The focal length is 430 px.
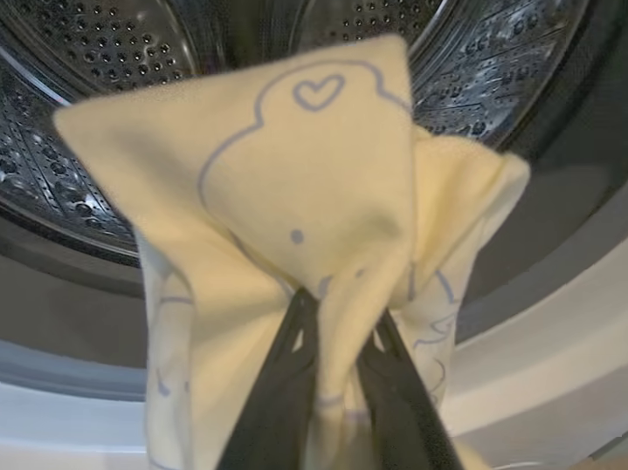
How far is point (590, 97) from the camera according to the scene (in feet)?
0.535

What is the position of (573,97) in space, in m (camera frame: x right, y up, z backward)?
(0.110, 0.059, -0.173)

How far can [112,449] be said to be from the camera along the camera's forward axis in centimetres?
24.7

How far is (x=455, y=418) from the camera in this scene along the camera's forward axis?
0.850 ft

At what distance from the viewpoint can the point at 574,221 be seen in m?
0.163

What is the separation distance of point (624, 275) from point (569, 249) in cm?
4.6

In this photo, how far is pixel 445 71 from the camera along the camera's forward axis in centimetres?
41.0

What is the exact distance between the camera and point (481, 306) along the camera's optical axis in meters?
0.188

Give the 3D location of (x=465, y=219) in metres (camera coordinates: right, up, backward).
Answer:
(0.034, 0.003, -0.094)

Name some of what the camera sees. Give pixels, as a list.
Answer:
- clothes [307, 178]

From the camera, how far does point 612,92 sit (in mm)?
152

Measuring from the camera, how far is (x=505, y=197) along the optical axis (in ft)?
0.320
